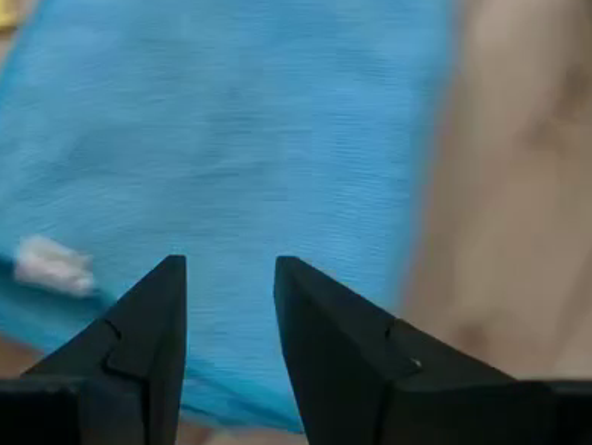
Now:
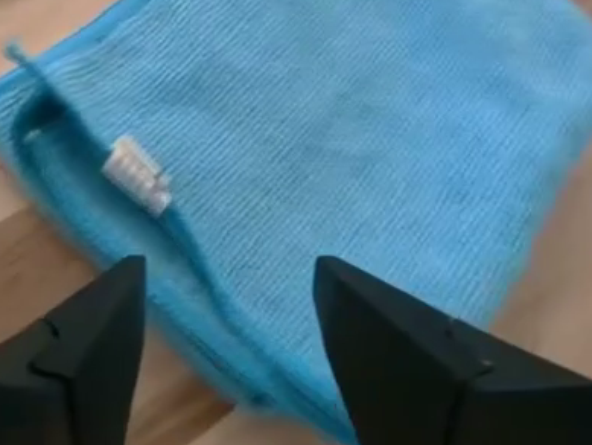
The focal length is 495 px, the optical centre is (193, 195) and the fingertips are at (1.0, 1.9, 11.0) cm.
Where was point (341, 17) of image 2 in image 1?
[194, 39]
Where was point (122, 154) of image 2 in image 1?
[30, 255]
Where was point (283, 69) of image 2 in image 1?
[158, 109]
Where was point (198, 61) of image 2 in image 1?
[77, 131]
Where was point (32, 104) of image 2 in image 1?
out of view
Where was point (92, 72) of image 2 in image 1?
out of view
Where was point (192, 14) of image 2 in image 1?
[55, 87]
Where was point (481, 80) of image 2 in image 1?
[336, 59]
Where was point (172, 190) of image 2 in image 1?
[91, 269]
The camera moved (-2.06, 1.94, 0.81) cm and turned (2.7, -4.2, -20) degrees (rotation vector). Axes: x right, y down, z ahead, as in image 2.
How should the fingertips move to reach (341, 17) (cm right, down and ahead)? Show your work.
In image 1: (194, 39)
Lens distortion: small
With the camera's turn undone = (194, 39) rotated by (-2.7, 4.2, 20) degrees = (278, 79)
Parallax in x = 278 - 341 = -63 px
Pixels from centre = 278 - 193 = 85 px
Depth = (focal length * move right - pixels from centre * move ahead) / parallax = (495 * (-2.06) - 85 * 0.81) / (-63) = (-1019.7 - 68.85) / (-63) = -1088.55 / (-63) = 17.3 cm
Right of the camera = (x - centre x) * depth / focal length = (341 - 193) * 17.3 / 495 = 5.2 cm
Down from the camera = (y - centre y) * depth / focal length = (17 - 195) * 17.3 / 495 = -6.2 cm
Offset = (right, down, depth) - fingertips = (5.2, -6.2, 17.3) - (1.0, 1.9, 11.0) = (4.2, -8.1, 6.3) cm
Between the fingers? no
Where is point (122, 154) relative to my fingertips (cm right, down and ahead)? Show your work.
In image 1: (30, 255)
Lens distortion: small
With the camera's turn undone = (30, 255) rotated by (-2.7, 4.2, 20) degrees = (54, 224)
Parallax in y = 224 - 154 = 70 px
Pixels from centre = 224 - 195 = 29 px
Depth = (focal length * move down - pixels from centre * move ahead) / parallax = (495 * 1.94 - 29 * 0.81) / 70 = (960.3 - 23.49) / 70 = 936.81 / 70 = 13.4 cm
Right of the camera = (x - centre x) * depth / focal length = (122 - 193) * 13.4 / 495 = -1.9 cm
Down from the camera = (y - centre y) * depth / focal length = (154 - 195) * 13.4 / 495 = -1.1 cm
Offset = (right, down, depth) - fingertips = (-1.9, -1.1, 13.4) - (1.0, 1.9, 11.0) = (-2.9, -3.0, 2.4) cm
Between the fingers? no
